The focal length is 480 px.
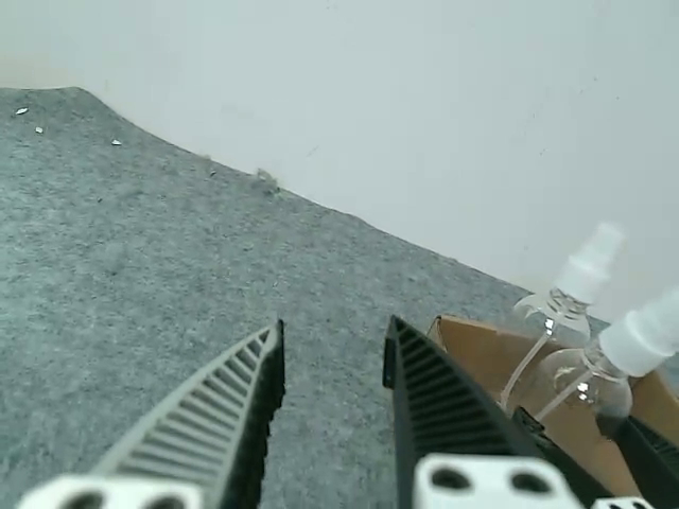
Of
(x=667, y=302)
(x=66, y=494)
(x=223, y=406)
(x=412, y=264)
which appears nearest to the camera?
(x=66, y=494)

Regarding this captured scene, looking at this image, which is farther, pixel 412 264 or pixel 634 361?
pixel 412 264

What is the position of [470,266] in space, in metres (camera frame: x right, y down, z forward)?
(0.133, 0.010, 0.481)

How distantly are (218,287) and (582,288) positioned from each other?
23.1 centimetres

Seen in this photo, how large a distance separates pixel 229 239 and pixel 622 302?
37.0cm

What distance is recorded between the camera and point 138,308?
0.995 feet

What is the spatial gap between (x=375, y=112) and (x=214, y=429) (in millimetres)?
392

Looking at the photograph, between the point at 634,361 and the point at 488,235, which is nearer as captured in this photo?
the point at 634,361

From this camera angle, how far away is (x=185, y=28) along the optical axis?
452 millimetres

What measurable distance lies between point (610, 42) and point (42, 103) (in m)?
0.514

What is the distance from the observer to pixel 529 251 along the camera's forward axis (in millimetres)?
460

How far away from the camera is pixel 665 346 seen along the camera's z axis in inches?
7.46

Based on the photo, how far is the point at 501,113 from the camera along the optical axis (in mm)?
411

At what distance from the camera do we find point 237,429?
0.291 feet

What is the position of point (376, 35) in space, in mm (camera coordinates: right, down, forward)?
(32, -189, 409)

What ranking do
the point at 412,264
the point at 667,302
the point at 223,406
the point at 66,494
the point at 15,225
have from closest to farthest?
the point at 66,494, the point at 223,406, the point at 667,302, the point at 15,225, the point at 412,264

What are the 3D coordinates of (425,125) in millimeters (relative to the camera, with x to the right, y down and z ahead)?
(79, -119, 433)

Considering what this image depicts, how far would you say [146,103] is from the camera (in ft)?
1.645

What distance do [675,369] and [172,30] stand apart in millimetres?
556

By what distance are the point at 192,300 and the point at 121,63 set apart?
30.6cm

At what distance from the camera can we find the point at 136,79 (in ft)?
1.615

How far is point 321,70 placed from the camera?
43.5 cm

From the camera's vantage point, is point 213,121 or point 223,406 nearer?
point 223,406
